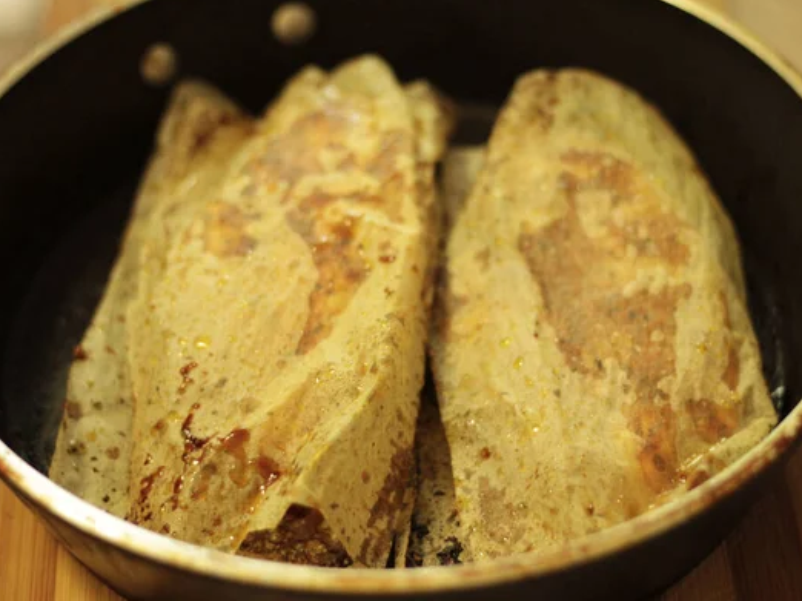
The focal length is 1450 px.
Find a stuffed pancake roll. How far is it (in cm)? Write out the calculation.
Pixel: (288, 325)
Endpoints: (241, 551), (352, 62)
Span in pixels = √((352 - 241)² + (551 - 62)²) = 501 px
Physical span ≈ 14.5 cm
Depth = focal length × physical span / span in pixels = 1450 × 14.5 / 501 = 42.0 cm
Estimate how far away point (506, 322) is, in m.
0.429
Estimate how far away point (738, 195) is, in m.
0.494
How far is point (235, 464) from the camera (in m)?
0.393
